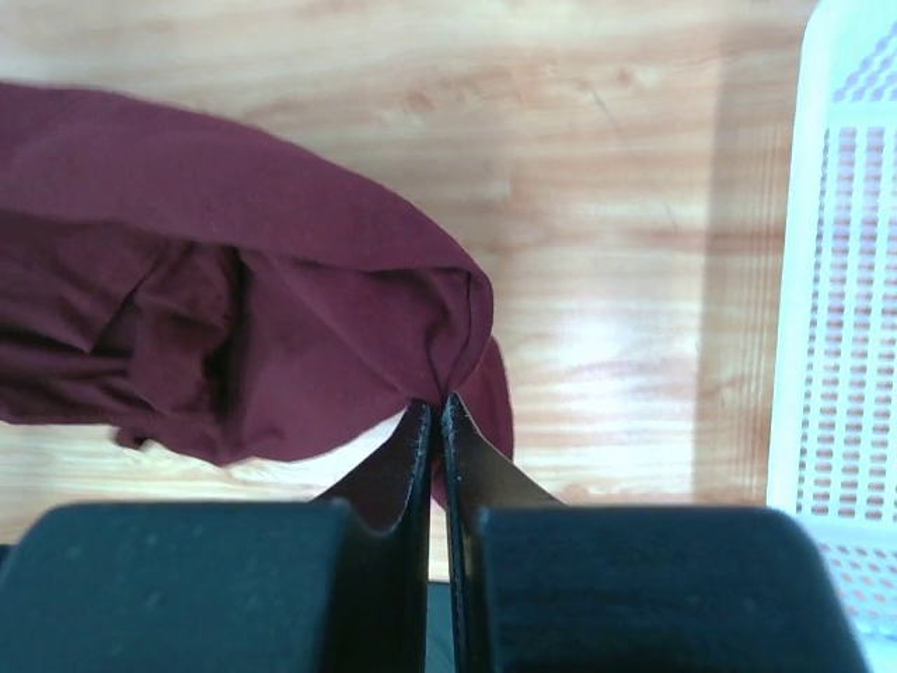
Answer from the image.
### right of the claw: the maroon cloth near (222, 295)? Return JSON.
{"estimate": false}

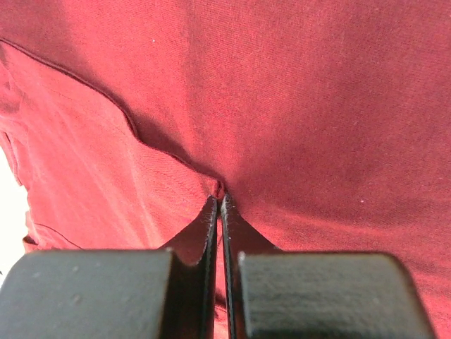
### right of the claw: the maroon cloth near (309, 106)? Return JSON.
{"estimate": true}

